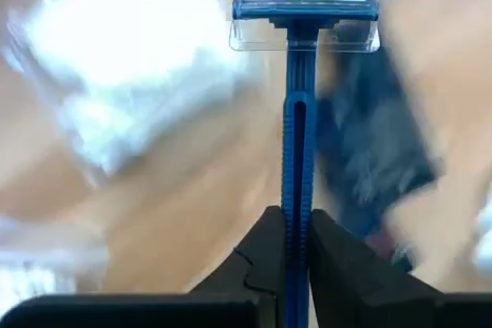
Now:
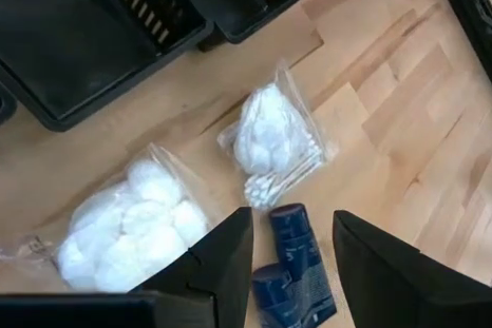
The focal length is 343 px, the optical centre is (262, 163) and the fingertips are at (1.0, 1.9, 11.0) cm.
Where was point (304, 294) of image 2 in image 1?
[384, 132]
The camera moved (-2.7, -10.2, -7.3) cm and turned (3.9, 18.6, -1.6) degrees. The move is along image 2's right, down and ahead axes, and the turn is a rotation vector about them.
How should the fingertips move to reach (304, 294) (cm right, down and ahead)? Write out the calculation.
Match in image 1: (384, 132)
Lens distortion: small
Without the rotation = (384, 132) rotated by (-3.9, -18.6, 1.6) degrees = (268, 158)
Parallax in y = 158 - 294 = -136 px
Pixels from centre = 158 - 163 = -5 px
Depth = (focal length · move down - pixels from centre · move ahead) / parallax = (343 · (-10.2) - (-5) · (-7.3)) / (-136) = (-3498.6 - 36.5) / (-136) = -3535.1 / (-136) = 26.0 cm
Right of the camera = (x - centre x) · depth / focal length = (304 - 262) · 26.0 / 343 = 3.2 cm
Down from the camera = (y - centre y) · depth / focal length = (294 - 163) · 26.0 / 343 = 9.9 cm
From the fingertips = (right, down, depth) - fingertips = (3.2, 9.9, 26.0) - (1.0, 1.9, 11.0) = (2.2, 8.0, 15.0) cm
Between the fingers? no
